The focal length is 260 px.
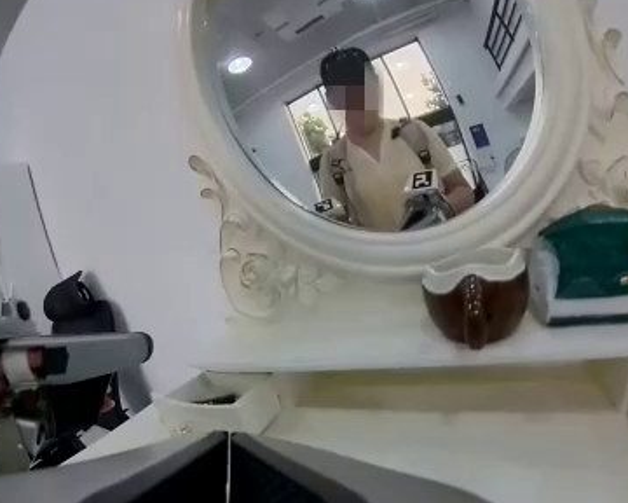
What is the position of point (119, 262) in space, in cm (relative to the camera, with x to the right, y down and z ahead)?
(-58.0, 1.4, 65.7)

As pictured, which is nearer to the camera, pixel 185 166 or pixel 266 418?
pixel 266 418

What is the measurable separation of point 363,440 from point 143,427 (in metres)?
0.359

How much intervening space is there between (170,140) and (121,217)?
29.9 cm

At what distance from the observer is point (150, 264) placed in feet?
1.955

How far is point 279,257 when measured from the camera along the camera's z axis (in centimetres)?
40.9

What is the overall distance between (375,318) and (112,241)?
29.84 inches

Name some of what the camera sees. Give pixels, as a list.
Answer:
- oval mirror (375,72)

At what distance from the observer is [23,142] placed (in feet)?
2.859

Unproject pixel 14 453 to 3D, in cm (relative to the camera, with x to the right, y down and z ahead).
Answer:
(-18.9, 12.8, 6.6)

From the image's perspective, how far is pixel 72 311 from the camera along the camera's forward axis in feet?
2.378

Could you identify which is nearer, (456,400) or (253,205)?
(456,400)

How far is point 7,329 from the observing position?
0.100 meters

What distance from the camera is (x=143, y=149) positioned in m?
0.525

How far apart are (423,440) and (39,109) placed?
1633mm

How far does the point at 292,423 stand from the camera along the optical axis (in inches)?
11.70

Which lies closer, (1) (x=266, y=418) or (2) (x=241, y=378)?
(1) (x=266, y=418)

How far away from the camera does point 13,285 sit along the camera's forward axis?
2.597 ft
